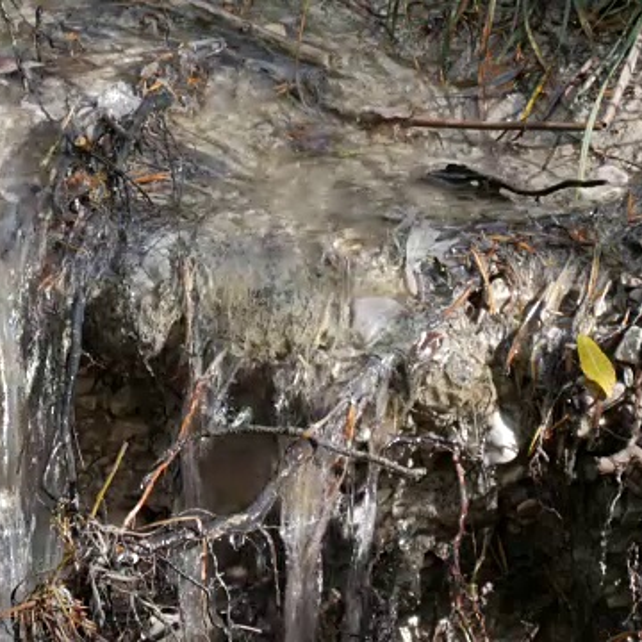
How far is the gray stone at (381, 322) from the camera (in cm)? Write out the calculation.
Edge pixels: (352, 309), (405, 309)
True span ~ 10.6 cm
Span in the image = 405 - 352 = 53 px
Focal length ~ 1350 px
Depth = focal length * true span / span in the image = 1350 * 10.6 / 53 = 270.0 cm
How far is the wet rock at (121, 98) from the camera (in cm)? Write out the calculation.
Edge pixels: (103, 114), (131, 87)
True span ~ 9.1 cm
Span in the image = sqrt((131 - 103)**2 + (114 - 87)**2) = 39 px
Depth = focal length * true span / span in the image = 1350 * 9.1 / 39 = 315.0 cm
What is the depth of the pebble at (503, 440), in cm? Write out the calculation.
Edge pixels: (498, 410), (498, 464)
True span ~ 11.0 cm
Span in the image = 464 - 410 = 54 px
Depth = focal length * true span / span in the image = 1350 * 11.0 / 54 = 275.0 cm
